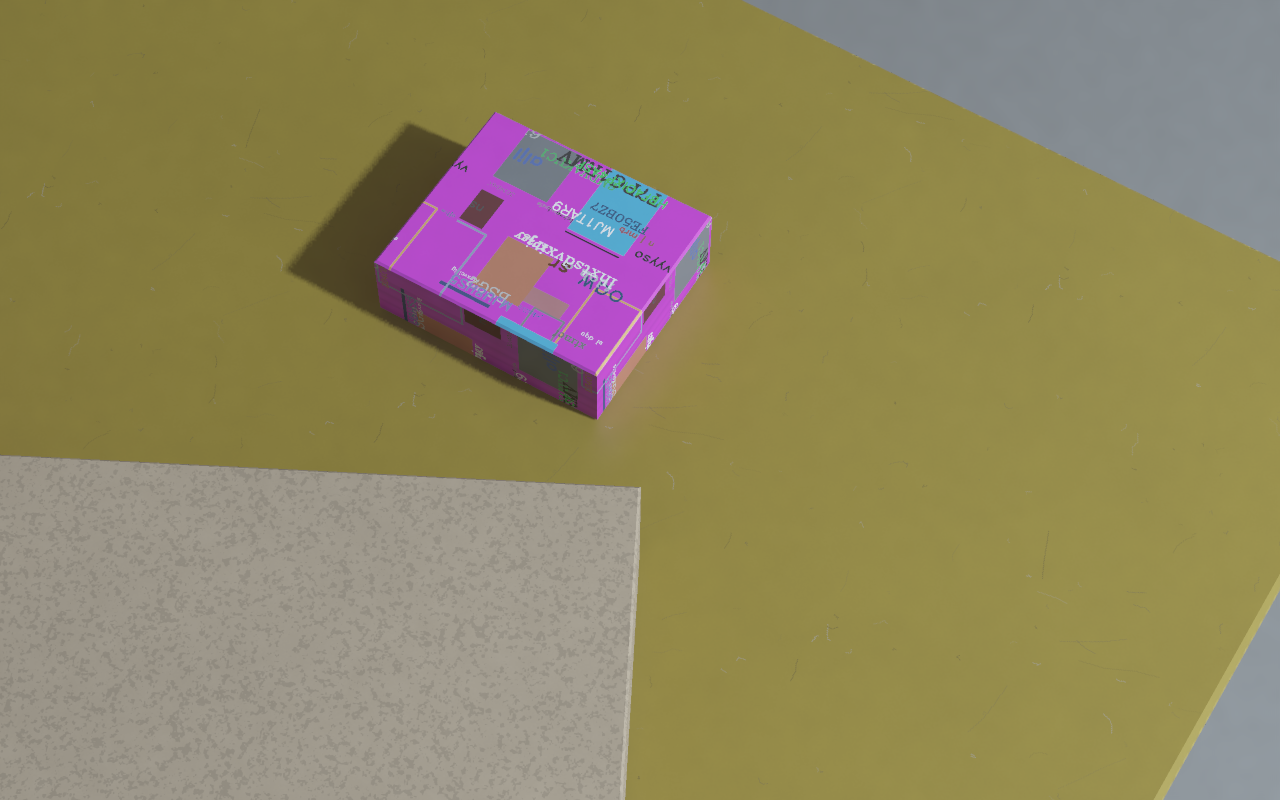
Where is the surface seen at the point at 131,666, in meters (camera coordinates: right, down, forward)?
(-0.147, 0.077, 0.698)

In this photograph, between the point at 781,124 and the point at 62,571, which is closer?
the point at 62,571

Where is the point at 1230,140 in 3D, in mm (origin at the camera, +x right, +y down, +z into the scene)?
(448, -197, 1829)

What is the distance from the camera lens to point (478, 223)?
2.638 feet

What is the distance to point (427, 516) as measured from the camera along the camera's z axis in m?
0.72

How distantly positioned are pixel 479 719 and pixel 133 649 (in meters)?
0.10

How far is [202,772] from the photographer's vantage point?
0.68 m

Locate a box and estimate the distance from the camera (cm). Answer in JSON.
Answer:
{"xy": [544, 263], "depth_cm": 79.6}

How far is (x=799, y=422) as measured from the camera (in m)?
0.80

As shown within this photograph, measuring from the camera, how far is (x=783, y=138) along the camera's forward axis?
86.0 centimetres

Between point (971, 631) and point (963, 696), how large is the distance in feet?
0.07

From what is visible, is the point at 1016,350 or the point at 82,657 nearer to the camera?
the point at 82,657

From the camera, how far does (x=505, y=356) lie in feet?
2.62

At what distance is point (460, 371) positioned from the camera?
807 millimetres

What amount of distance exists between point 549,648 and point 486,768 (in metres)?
0.04

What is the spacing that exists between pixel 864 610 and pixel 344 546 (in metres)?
0.17

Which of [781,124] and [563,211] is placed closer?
[563,211]

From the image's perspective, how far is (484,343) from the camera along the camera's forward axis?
79.8 cm
